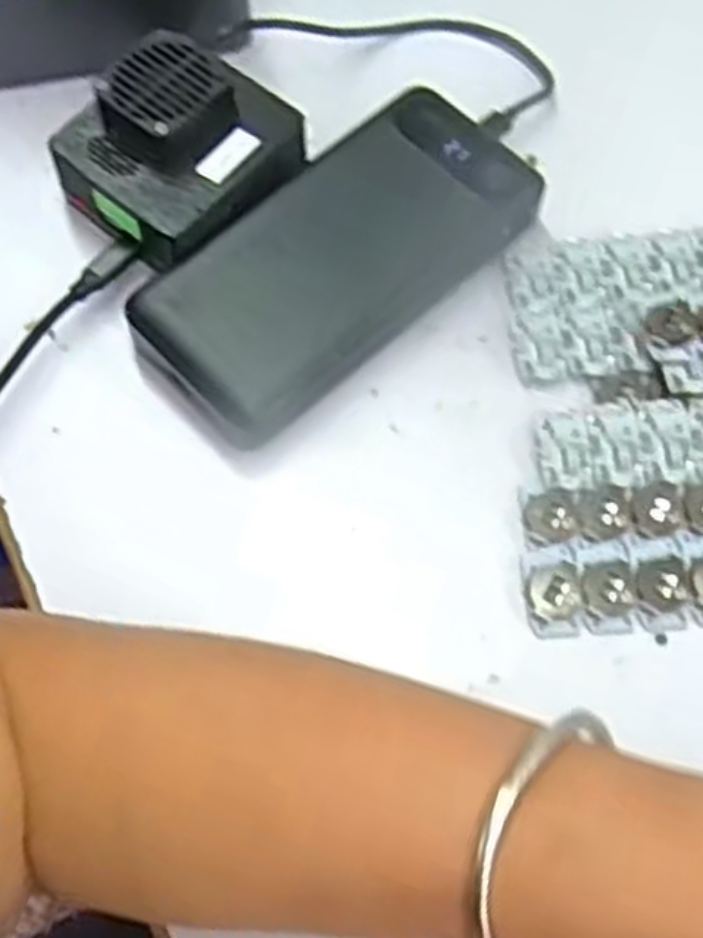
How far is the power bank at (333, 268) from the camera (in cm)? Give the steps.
Opposite edges: (177, 387), (489, 133)
True span ~ 15.2 cm
Span in pixels = sqrt((489 - 177)**2 + (387 - 133)**2) = 402 px
Focal length ~ 1080 px
Depth = focal length * true span / span in pixels = 1080 * 15.2 / 402 = 40.8 cm
